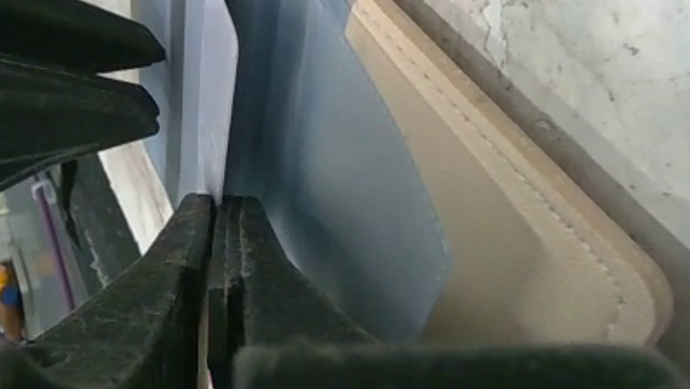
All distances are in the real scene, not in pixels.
Going straight from the point at <503, 110> to the point at <249, 46> covers 59mm.
The point at <503, 110> sits 99mm from the camera.
The point at <635, 339> lies at roughly 84mm from the camera.
The distance of the point at <42, 108> from the point at <489, 230> is about 99mm.
Between the point at <134, 190> and the point at <489, 230>, the one that comes first in depth is the point at <489, 230>.
